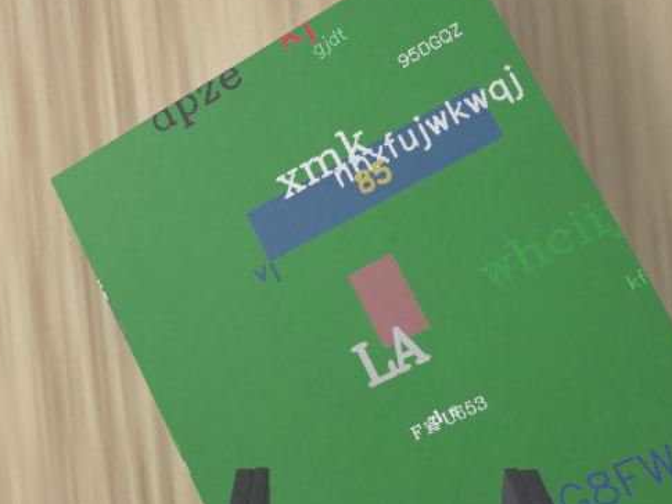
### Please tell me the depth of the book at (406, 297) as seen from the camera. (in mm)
182 mm

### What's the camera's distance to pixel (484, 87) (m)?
0.175 m

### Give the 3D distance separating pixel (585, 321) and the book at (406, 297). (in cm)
4.4 cm

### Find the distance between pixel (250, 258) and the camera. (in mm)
190 mm

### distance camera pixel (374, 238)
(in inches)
7.2 in

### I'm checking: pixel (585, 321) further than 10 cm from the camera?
yes

